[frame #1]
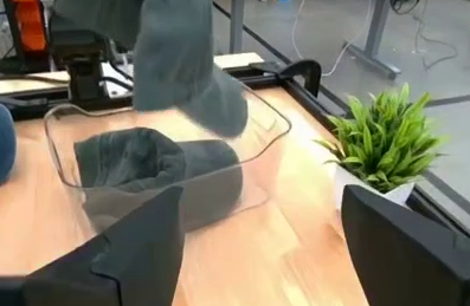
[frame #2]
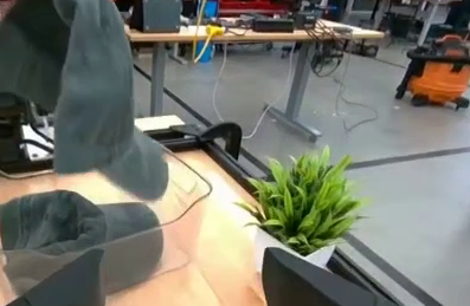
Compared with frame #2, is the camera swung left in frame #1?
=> Yes.
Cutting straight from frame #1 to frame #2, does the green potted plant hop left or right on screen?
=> Left.
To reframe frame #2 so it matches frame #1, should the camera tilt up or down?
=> Down.
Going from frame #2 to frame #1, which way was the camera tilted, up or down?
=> Down.
